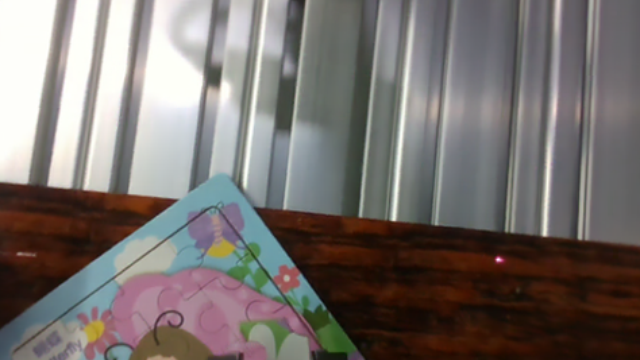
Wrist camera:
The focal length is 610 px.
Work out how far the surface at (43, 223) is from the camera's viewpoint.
about 29.9 centimeters

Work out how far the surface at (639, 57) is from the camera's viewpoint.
about 34.9 centimeters

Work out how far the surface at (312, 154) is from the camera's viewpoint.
about 32.1 centimeters

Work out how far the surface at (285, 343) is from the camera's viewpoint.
about 29.9 centimeters

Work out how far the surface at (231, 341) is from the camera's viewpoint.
about 29.6 centimeters

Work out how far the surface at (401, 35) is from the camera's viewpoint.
about 33.6 centimeters

